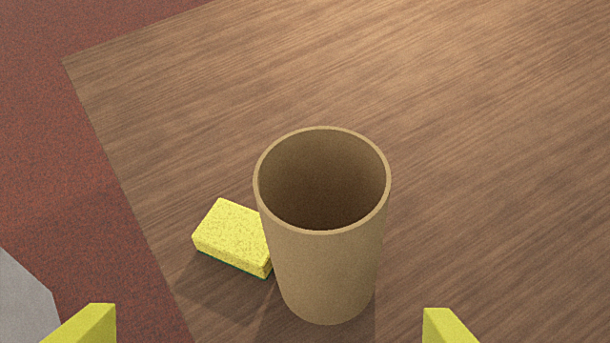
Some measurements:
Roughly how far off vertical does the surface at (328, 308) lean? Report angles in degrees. 1
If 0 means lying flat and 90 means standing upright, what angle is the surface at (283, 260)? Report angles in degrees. 89
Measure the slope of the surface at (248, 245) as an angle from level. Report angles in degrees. 0
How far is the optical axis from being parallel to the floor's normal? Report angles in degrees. 39
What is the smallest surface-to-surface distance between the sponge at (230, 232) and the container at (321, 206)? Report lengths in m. 0.006
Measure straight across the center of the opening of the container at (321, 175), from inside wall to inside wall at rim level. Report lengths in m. 0.118
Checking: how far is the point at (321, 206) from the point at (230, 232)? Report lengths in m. 0.125
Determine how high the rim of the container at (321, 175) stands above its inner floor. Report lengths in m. 0.207
